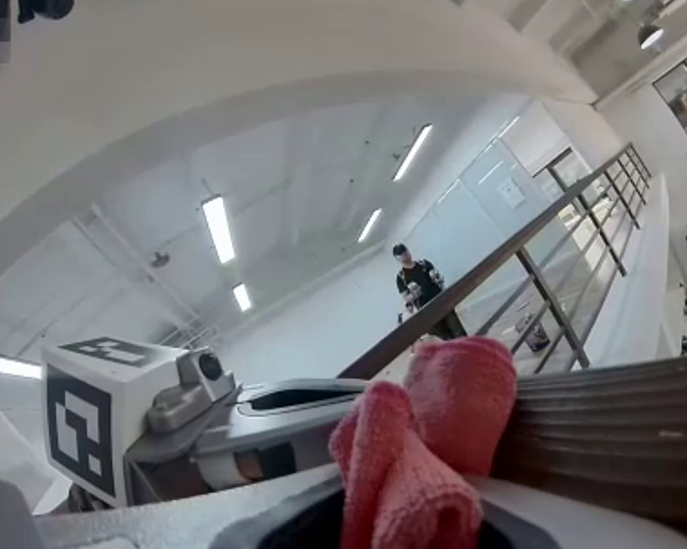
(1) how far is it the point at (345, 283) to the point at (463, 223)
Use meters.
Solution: 2.86 m.
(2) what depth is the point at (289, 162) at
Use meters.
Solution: 3.98 m.
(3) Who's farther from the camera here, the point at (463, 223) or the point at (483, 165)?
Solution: The point at (463, 223).
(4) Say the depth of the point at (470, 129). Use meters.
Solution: 4.35 m.
